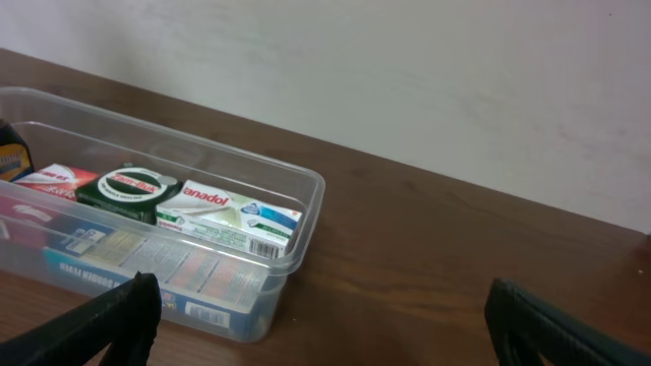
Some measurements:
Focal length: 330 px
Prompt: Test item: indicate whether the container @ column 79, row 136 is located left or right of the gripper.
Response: left

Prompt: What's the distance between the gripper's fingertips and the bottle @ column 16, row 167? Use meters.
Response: 0.344m

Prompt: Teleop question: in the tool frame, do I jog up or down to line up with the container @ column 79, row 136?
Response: down

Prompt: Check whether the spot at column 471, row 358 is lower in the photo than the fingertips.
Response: yes

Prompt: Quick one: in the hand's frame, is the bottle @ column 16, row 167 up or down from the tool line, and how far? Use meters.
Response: down 0.040m

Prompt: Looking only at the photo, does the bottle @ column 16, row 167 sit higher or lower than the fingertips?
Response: higher

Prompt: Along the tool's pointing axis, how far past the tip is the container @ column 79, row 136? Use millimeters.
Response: 242mm

